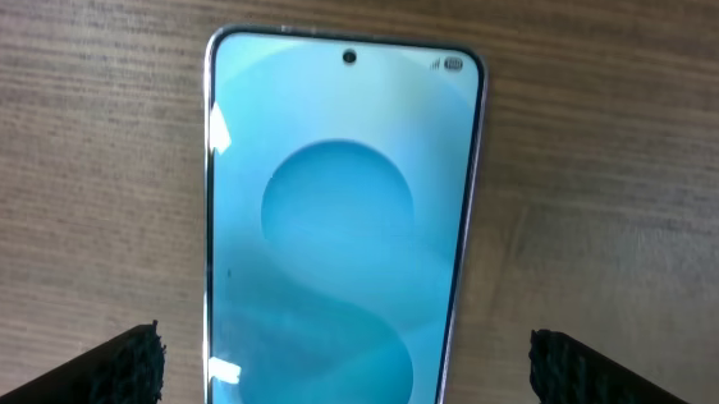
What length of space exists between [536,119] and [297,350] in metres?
0.096

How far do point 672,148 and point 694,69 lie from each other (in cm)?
2.2

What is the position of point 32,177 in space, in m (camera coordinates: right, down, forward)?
(-0.090, -0.007, 0.112)

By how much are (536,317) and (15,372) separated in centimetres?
16.0

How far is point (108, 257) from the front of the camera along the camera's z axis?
0.118 m

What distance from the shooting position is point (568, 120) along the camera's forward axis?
0.386ft

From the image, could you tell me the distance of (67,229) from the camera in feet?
0.379

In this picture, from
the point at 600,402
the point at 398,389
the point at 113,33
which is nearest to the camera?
the point at 600,402

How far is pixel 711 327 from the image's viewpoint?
134 mm

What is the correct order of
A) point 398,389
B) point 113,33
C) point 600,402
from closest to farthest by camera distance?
point 600,402 → point 113,33 → point 398,389

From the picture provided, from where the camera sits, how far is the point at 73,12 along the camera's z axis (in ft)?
0.343

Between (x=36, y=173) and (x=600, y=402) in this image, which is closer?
(x=600, y=402)

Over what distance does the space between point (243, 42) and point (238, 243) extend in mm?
53

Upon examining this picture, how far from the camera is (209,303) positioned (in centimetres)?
12.1

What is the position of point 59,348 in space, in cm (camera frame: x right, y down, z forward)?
(-9.0, 4.4, 12.3)

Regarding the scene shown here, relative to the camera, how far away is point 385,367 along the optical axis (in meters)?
0.126

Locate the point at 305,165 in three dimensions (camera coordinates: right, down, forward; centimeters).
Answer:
(-1.5, -1.0, 11.1)

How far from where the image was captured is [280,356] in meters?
0.123

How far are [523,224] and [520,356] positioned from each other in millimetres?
43

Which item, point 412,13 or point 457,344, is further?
point 457,344

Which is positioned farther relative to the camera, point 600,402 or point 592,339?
point 592,339

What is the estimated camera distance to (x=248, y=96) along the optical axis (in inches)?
4.18
